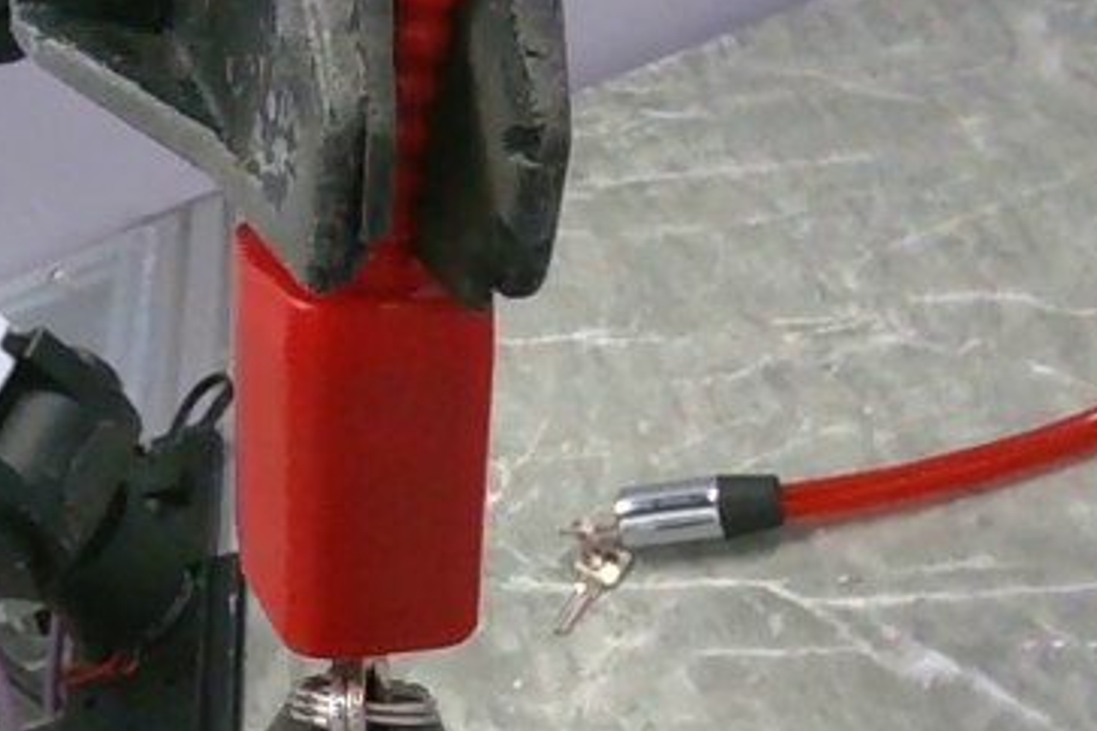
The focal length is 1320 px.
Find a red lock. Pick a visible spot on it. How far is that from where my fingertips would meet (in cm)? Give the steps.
Where the fingertips would meet: pixel (365, 709), depth ~ 14.9 cm
Red lock: pixel (361, 360), depth ~ 9.8 cm
Forward = object depth - fingertip depth = 9.8 - 14.9 = -5.1 cm
Right of the fingertips ~ 0.2 cm
Down from the fingertips ~ -3.2 cm
Straight-line distance = sqrt(forward**2 + right**2 + down**2) = sqrt((-5.1)**2 + 0.2**2 + (-3.2)**2) = 6.0 cm
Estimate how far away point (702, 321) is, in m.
0.576
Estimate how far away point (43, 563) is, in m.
0.510
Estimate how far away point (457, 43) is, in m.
0.088
